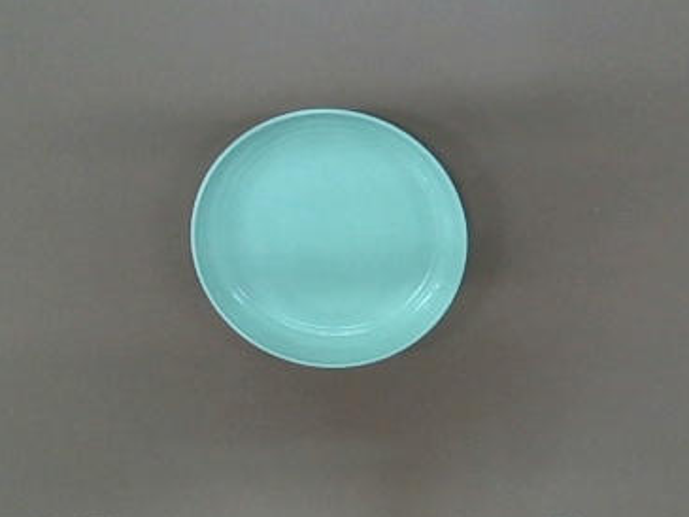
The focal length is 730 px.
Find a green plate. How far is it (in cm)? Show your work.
Location: (327, 219)
Endpoints: (234, 143), (423, 332)
Size in the image = sqrt((423 - 234)^2 + (332 - 143)^2) = 267 px
Real size: about 19.6 cm
Distance from the camera = focal length * real size / size in the image = 730 * 19.6 / 267 = 53.6 cm
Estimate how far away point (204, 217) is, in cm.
52.4
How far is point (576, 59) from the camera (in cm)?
50.0
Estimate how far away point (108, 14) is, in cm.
49.2
